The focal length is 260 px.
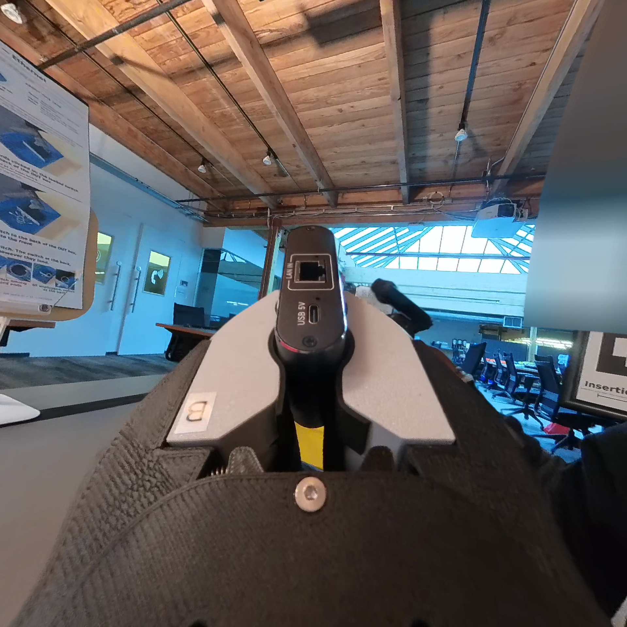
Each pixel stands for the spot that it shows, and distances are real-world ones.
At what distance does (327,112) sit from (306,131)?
43.1 cm

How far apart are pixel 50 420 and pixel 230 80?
3685mm

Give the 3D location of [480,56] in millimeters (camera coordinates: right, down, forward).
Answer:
(1442, -2227, 2275)

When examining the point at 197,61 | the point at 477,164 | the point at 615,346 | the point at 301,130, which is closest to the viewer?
the point at 615,346

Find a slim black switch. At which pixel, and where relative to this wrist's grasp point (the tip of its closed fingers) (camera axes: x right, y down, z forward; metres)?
(310, 288), offset (0.000, 0.001, -0.050)

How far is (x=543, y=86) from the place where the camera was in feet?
7.32

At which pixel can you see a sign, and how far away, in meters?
(607, 369), 0.526 meters

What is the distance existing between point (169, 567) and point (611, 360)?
787 millimetres

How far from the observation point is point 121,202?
435.5 centimetres

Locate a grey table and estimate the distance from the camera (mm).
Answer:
[51, 458], 297 mm

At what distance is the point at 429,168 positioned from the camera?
3.78 m

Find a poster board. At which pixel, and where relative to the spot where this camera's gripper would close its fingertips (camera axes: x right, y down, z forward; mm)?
(37, 203), offset (-447, -168, 283)

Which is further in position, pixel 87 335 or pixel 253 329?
pixel 87 335

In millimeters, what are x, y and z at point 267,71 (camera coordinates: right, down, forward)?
(-451, -2398, 2602)

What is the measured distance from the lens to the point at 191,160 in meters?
4.44

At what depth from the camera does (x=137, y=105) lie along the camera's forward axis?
11.167 ft

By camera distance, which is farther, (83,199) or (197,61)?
(197,61)

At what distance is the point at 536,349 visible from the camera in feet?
15.96

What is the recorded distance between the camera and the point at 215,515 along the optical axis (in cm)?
4.7

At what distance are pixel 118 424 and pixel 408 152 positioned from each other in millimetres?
4204

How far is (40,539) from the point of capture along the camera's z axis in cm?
19.7
